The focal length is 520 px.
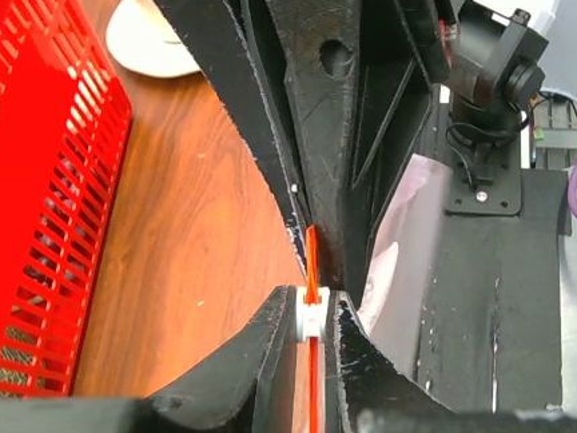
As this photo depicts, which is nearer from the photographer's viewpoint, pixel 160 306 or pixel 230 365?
pixel 230 365

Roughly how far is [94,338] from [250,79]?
42.4 cm

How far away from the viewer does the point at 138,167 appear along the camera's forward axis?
0.578 meters

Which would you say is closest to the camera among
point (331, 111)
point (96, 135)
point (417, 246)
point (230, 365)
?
point (230, 365)

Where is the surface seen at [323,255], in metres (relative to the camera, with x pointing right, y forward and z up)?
(0.010, 0.151, -0.011)

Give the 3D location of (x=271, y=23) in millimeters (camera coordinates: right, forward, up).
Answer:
(-4, 127, 47)

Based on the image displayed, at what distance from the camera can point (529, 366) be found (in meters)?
0.388

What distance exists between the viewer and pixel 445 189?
473 millimetres

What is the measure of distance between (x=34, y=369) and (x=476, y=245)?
0.371 m

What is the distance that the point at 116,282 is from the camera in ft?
1.696

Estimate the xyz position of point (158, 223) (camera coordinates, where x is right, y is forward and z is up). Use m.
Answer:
(-0.129, 0.538, -0.007)

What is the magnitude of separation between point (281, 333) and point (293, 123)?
0.058 metres

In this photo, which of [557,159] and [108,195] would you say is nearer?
[557,159]

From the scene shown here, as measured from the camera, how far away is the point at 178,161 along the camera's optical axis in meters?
0.570

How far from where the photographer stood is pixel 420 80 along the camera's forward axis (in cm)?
16.8

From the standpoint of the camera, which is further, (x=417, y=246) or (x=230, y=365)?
(x=417, y=246)

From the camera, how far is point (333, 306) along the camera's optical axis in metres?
0.127

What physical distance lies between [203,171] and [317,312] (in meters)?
0.432

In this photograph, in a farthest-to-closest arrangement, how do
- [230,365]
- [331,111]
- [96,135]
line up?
1. [96,135]
2. [331,111]
3. [230,365]

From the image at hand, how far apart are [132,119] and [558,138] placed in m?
0.458

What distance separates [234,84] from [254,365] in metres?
0.075

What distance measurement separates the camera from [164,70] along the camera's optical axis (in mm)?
613

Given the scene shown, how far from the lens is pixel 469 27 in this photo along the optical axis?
0.378 metres
